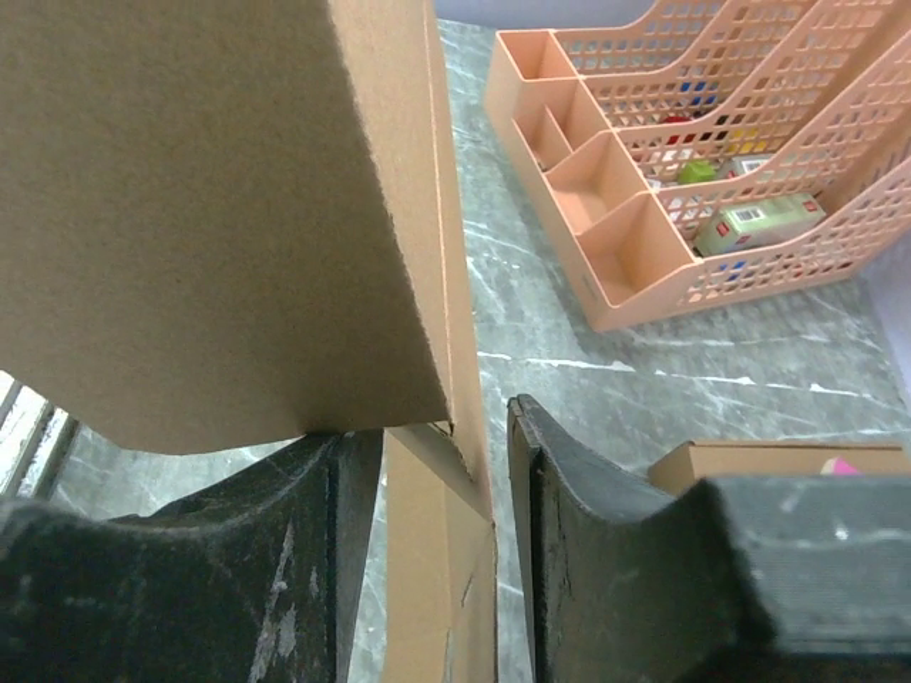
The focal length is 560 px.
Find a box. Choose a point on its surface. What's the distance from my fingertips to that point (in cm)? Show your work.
Where the fingertips would meet: at (454, 400), depth ≈ 14.9 cm
Box: at (770, 221), depth ≈ 54.0 cm
Ahead = object depth - fingertip depth = 54.0 - 14.9 = 39.1 cm
Right of the fingertips ≈ 29.9 cm
Down from the fingertips ≈ -13.0 cm
Straight-line distance = √(ahead² + right² + down²) = √(39.1² + 29.9² + (-13.0)²) = 50.9 cm
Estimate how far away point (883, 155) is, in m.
0.54
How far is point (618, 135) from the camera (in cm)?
53.3
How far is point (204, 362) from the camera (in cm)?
9.4
